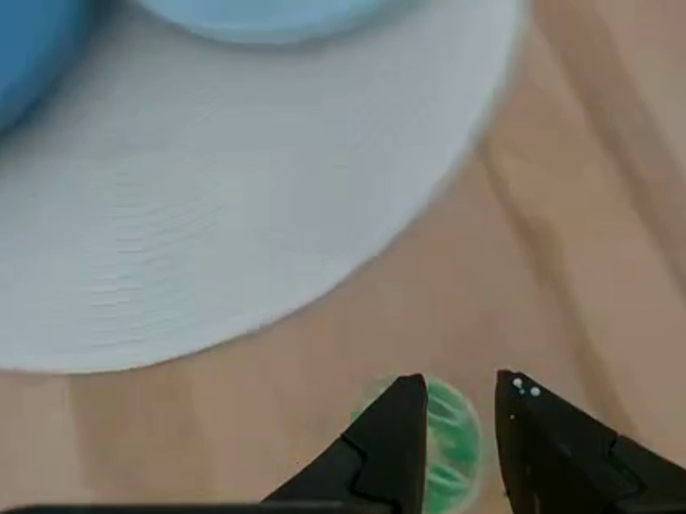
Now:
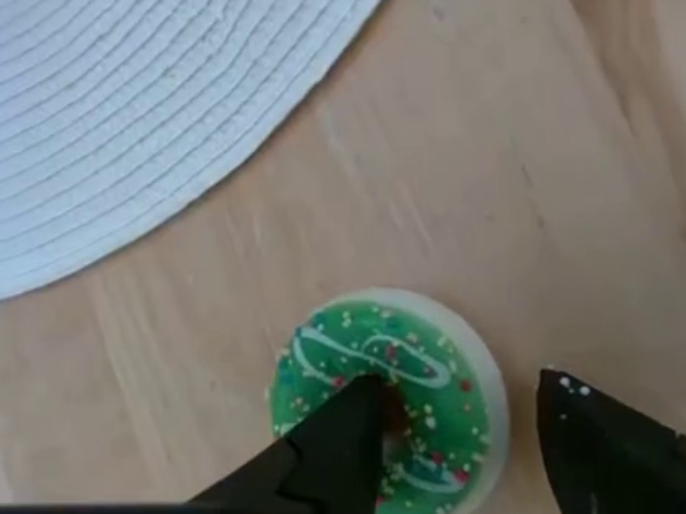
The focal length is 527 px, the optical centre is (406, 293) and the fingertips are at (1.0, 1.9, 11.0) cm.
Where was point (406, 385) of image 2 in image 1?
[434, 420]
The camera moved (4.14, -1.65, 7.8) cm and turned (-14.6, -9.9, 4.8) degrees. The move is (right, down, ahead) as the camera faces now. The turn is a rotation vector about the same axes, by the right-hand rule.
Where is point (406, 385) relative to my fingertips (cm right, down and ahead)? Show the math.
Match in image 1: (434, 420)
Lens distortion: small
Corrected for the turn = (434, 420) rotated by (14.6, 9.9, -4.8) degrees = (530, 278)
Shift in x = 530 - 406 = 124 px
Pixels from centre = 530 - 406 = 124 px
Depth = (focal length * move right - pixels from centre * move ahead) / shift = (527 * 4.14 - 124 * 7.8) / 124 = (2181.78 - 967.2) / 124 = 1214.58 / 124 = 9.8 cm
Right of the camera = (x - centre x) * depth / focal length = (406 - 406) * 9.8 / 527 = 0.0 cm
Down from the camera = (y - centre y) * depth / focal length = (385 - 293) * 9.8 / 527 = 1.7 cm
Offset = (right, down, depth) - fingertips = (0.0, 1.7, 9.8) - (1.0, 1.9, 11.0) = (-1.0, -0.2, -1.2) cm
Between the fingers? yes
